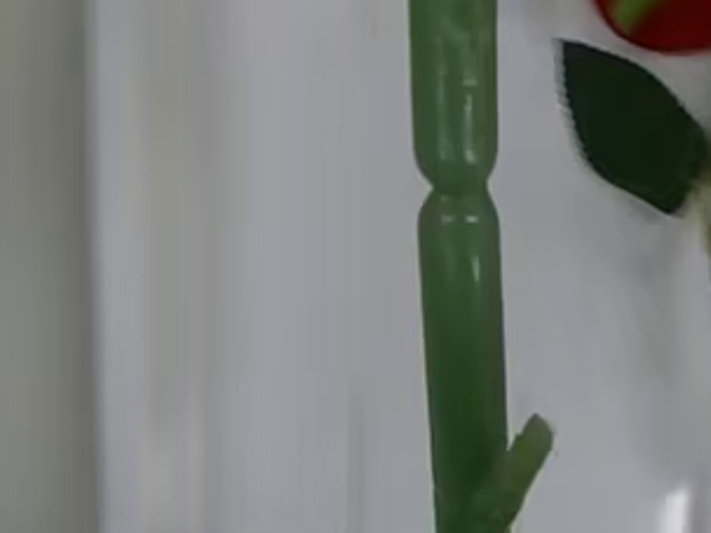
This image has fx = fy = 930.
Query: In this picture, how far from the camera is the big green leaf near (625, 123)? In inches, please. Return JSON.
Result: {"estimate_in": 10.5}
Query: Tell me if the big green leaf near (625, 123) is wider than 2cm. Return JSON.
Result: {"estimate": true}
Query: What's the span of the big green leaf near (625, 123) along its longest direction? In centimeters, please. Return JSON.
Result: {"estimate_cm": 5.2}
